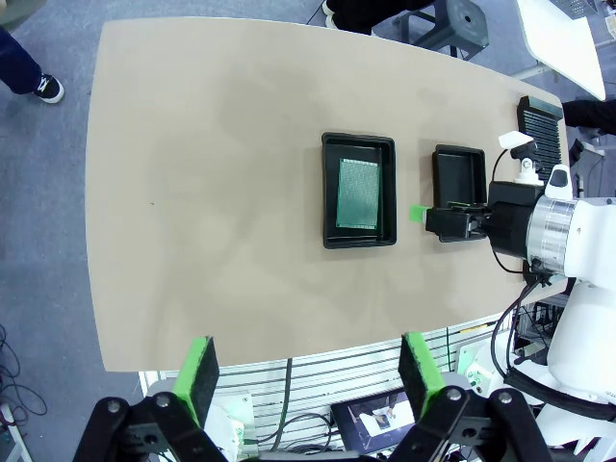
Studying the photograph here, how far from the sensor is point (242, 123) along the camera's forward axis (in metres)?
0.532

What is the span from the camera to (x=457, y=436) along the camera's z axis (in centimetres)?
8.9

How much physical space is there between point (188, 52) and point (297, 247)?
37.8cm

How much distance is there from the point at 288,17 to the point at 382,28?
52.2 cm

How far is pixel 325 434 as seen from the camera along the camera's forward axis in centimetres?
77.5

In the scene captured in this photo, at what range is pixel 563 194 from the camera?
323 millimetres

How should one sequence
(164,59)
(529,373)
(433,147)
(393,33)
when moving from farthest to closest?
(393,33) → (529,373) → (433,147) → (164,59)

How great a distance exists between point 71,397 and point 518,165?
1.905 m

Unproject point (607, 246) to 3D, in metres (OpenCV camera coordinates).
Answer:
(0.293, 0.011, 0.247)

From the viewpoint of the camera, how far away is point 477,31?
1282 millimetres

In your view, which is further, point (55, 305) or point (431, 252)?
point (55, 305)

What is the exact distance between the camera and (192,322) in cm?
52.9

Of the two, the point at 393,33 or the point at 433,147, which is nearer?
the point at 433,147

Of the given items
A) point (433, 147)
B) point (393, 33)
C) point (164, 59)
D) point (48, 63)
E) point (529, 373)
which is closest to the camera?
point (164, 59)

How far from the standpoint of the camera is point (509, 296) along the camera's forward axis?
0.755 metres

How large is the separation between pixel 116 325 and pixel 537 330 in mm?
2169

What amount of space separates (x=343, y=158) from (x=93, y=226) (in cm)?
42.9

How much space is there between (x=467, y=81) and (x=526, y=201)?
1.542 feet

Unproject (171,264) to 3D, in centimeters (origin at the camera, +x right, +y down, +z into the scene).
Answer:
(-21.3, 4.5, 51.3)

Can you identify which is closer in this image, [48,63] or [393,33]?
[48,63]

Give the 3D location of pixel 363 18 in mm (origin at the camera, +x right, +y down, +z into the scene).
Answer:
(239, -942, 1291)

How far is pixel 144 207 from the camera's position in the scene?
1.620ft

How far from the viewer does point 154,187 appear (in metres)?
0.496
